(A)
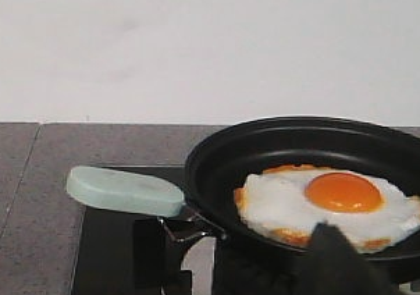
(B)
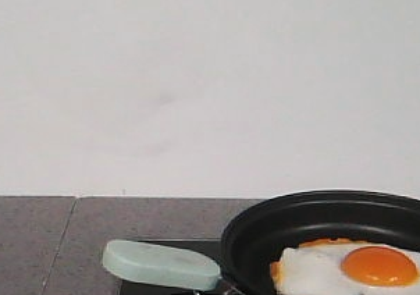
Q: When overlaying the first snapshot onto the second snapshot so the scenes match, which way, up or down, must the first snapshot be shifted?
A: down
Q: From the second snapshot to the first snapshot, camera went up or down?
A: down
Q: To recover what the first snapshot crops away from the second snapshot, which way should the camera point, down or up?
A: up
